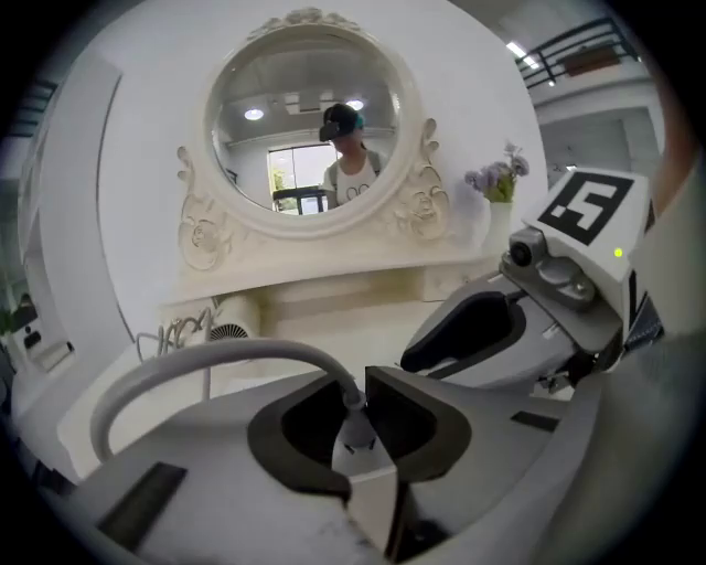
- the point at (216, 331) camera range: 16.3 centimeters.
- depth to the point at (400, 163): 31.5 centimeters.
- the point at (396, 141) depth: 30.7 centimeters.
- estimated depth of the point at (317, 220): 32.9 centimeters.
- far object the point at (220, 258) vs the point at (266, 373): The point at (220, 258).
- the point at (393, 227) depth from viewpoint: 36.3 centimeters.
